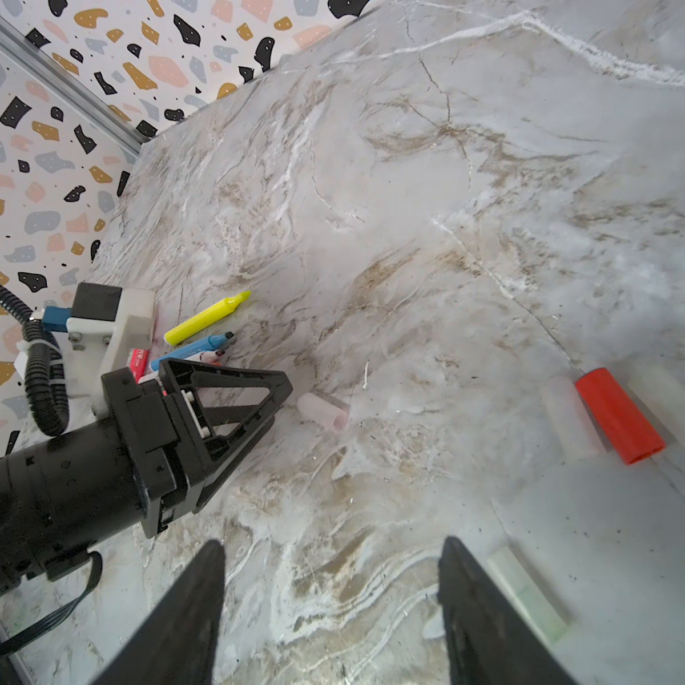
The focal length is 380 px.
The camera sees the yellow pen at pixel [220, 310] at a depth of 0.380 metres.
Measured sideways from the fingers, the position of the red pen cap at pixel [635, 438] is 0.126 metres to the right.
Centering the tool tip on the yellow pen at pixel [220, 310] calls for a sideways translation of 0.114 metres to the left.
